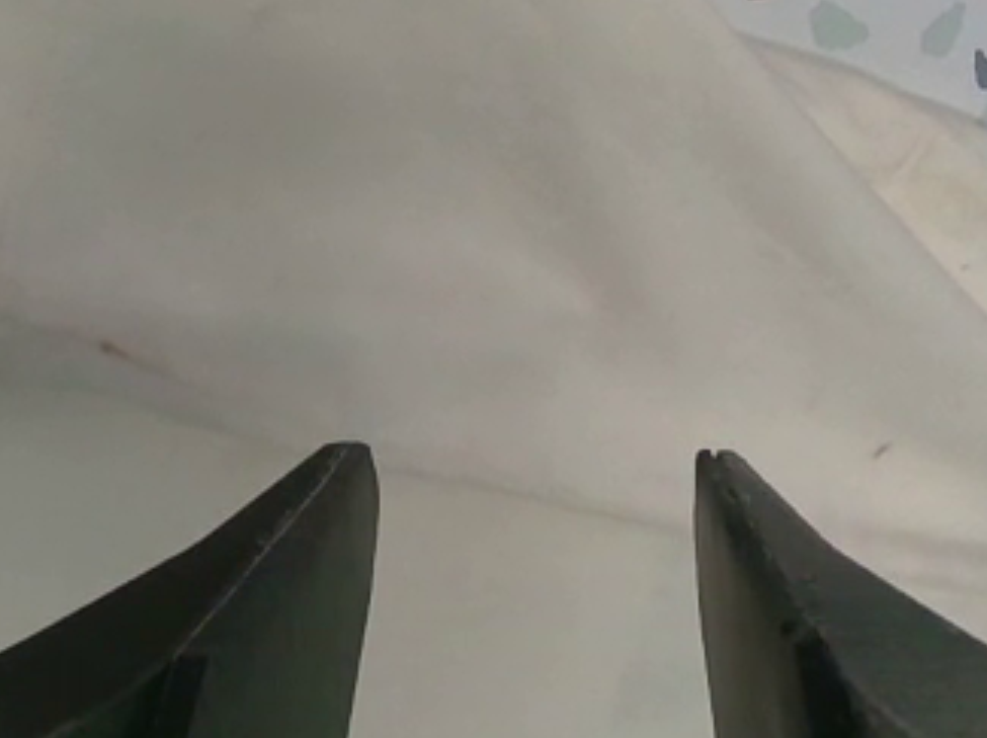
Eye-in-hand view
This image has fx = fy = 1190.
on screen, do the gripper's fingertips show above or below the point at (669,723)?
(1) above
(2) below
(1)
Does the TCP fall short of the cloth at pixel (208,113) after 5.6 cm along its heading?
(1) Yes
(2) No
(1)
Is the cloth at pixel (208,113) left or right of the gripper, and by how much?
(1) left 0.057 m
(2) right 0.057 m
(1)
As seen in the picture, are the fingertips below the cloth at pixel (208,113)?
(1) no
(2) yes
(2)
